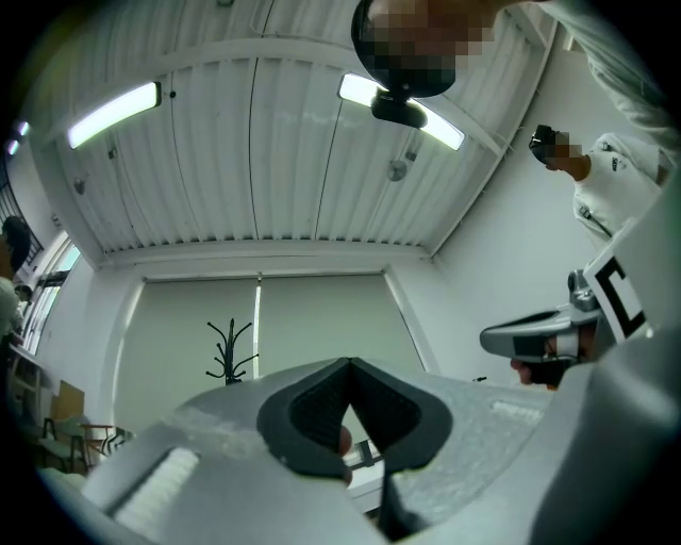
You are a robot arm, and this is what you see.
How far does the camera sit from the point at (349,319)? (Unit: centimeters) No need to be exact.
approx. 177 centimeters
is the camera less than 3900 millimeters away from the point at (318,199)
yep
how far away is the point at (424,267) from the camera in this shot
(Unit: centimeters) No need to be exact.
approx. 243 centimeters
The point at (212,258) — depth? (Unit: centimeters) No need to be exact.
approx. 157 centimeters
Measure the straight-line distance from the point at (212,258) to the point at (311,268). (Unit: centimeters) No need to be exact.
approx. 122 centimeters
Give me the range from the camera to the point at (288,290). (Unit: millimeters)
approx. 1827 millimeters
